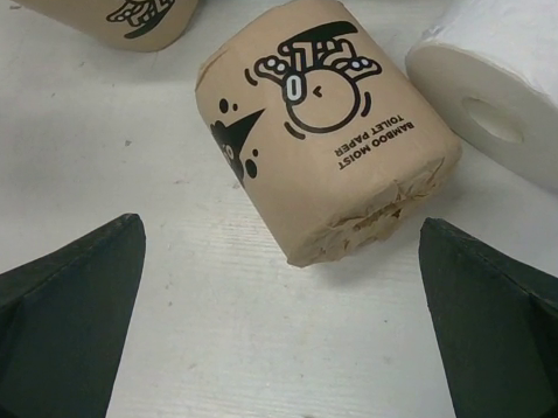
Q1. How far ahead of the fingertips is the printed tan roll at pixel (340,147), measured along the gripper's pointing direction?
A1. I'd say 7.1 centimeters.

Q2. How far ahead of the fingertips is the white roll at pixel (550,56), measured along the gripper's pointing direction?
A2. I'd say 8.6 centimeters.

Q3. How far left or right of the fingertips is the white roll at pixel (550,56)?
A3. 11.1 centimeters right, approximately.

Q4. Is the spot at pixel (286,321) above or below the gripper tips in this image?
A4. In the image, the spot at pixel (286,321) is below the gripper tips.

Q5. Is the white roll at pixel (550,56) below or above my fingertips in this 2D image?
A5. The white roll at pixel (550,56) appears above the fingertips in the 2D image.

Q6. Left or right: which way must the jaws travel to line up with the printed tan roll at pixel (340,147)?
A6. Looks like right.

